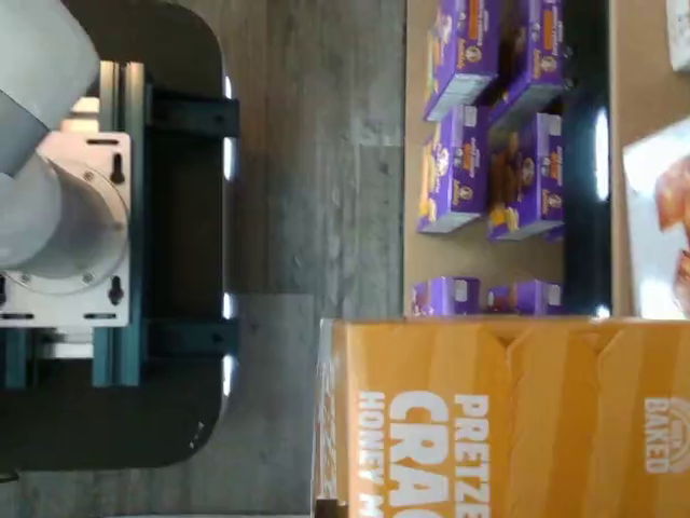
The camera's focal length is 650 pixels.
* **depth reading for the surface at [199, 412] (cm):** 70.4
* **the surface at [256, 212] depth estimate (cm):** 107.9
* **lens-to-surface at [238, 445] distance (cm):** 104.1
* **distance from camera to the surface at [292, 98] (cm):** 110.4
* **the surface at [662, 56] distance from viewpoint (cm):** 36.6
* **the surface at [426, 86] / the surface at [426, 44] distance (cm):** 7.9
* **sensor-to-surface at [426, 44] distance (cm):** 105.7
